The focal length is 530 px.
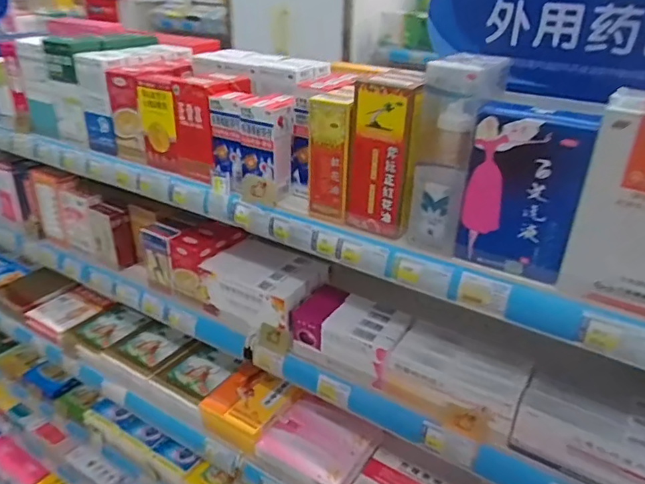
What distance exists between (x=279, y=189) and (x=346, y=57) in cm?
134.1

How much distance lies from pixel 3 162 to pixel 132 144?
17.31 inches

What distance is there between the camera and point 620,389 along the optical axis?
23.26 inches

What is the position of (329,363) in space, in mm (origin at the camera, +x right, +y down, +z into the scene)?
(9, 166, 725)

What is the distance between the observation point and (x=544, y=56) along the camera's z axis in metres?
0.634

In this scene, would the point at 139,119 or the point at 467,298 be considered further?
the point at 139,119

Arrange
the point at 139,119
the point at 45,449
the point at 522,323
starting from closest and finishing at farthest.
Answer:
the point at 522,323 → the point at 139,119 → the point at 45,449

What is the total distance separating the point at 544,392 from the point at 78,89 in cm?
75.9

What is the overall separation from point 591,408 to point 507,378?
0.092 metres

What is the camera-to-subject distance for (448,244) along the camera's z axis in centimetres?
55.6

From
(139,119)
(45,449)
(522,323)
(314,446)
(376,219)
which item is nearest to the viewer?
(522,323)

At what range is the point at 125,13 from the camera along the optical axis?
232.1 cm

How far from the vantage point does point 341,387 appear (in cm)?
71.0

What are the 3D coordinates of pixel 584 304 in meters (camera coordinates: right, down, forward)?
(0.242, 0.057, 0.488)

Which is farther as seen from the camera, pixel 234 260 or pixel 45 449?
pixel 45 449

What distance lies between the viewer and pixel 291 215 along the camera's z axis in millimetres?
649

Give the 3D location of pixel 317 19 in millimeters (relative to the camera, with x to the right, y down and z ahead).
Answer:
(-17, -798, 1892)

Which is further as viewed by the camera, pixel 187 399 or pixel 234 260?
pixel 187 399

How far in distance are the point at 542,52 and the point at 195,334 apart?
2.062 ft

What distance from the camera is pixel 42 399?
48.00 inches

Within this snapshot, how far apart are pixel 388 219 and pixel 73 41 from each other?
0.547 metres

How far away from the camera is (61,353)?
3.455ft

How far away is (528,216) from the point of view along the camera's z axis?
0.498m
